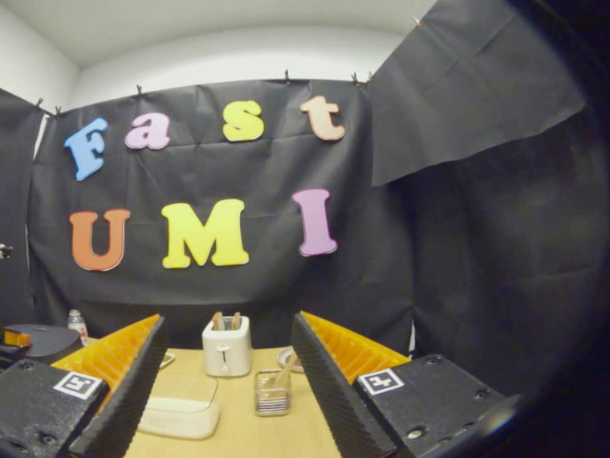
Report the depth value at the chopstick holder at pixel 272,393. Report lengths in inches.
16.8 in.

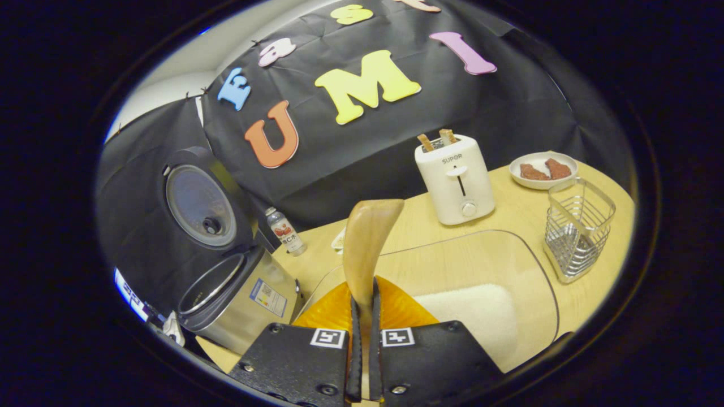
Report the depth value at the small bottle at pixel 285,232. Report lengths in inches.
20.4 in.

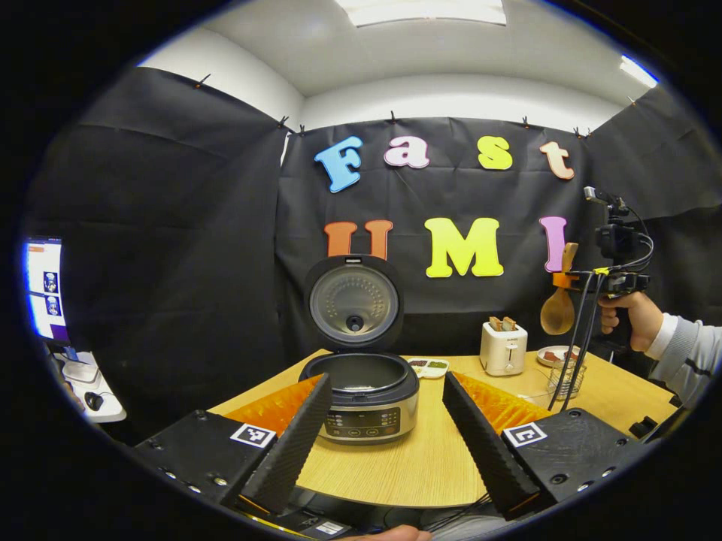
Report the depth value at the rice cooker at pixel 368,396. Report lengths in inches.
13.0 in.

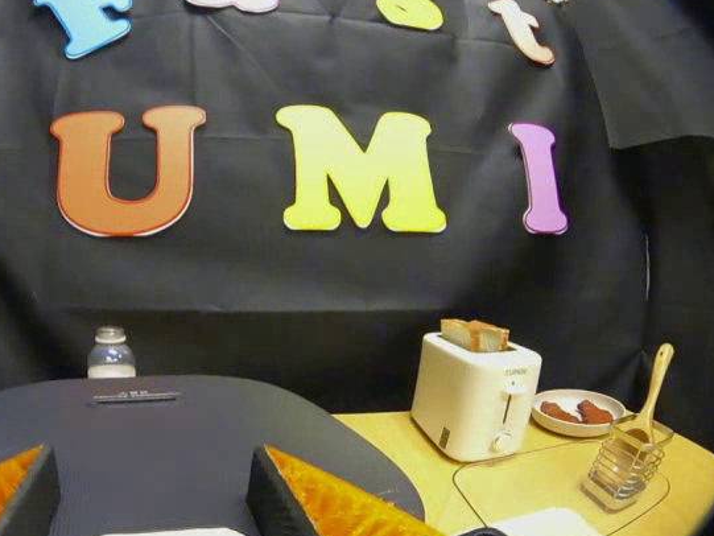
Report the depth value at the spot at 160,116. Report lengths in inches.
27.8 in.

